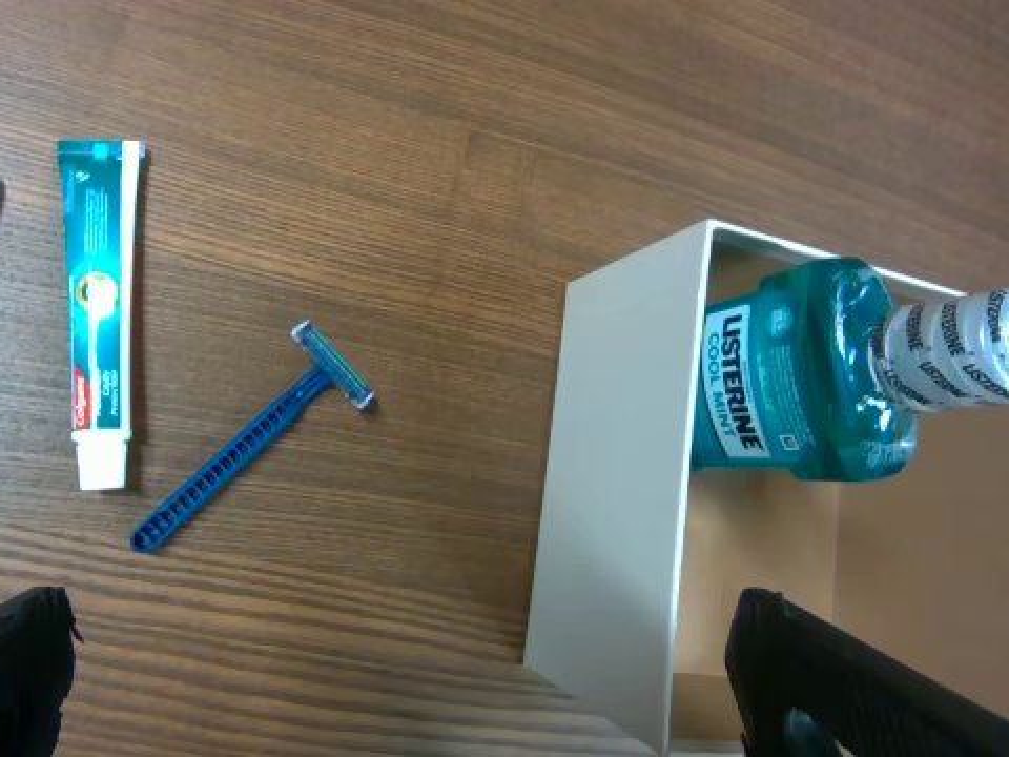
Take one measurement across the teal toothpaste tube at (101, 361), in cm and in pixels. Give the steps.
Real size ≈ 14.1 cm
Edge pixels: (101, 141), (101, 488)
Apparent size = 488 - 141 = 347 px
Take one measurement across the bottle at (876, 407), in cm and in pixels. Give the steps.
Real size ≈ 6.1 cm
Edge pixels: (869, 478), (888, 290)
Apparent size = √((888 - 869)² + (478 - 290)²) = 189 px
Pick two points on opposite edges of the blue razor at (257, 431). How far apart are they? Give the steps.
Real size ≈ 11.1 cm
Edge pixels: (132, 543), (341, 357)
Apparent size = √((341 - 132)² + (543 - 357)²) = 280 px
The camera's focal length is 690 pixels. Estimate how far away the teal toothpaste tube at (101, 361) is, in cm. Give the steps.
Distance = focal length · real size / apparent size = 690 · 14.1 / 347 = 28.0 cm
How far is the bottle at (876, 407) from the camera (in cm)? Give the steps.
Distance = focal length · real size / apparent size = 690 · 6.1 / 189 = 22.3 cm
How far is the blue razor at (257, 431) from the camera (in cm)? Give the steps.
Distance = focal length · real size / apparent size = 690 · 11.1 / 280 = 27.4 cm
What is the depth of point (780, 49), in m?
0.40
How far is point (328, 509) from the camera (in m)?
0.30
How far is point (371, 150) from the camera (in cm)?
32.1
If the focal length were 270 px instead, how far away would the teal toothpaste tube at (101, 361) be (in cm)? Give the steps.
Distance = focal length · real size / apparent size = 270 · 14.1 / 347 = 11.0 cm
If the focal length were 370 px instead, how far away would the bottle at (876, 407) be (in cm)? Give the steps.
Distance = focal length · real size / apparent size = 370 · 6.1 / 189 = 11.9 cm
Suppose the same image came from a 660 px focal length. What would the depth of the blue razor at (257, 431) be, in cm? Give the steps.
Distance = focal length · real size / apparent size = 660 · 11.1 / 280 = 26.2 cm
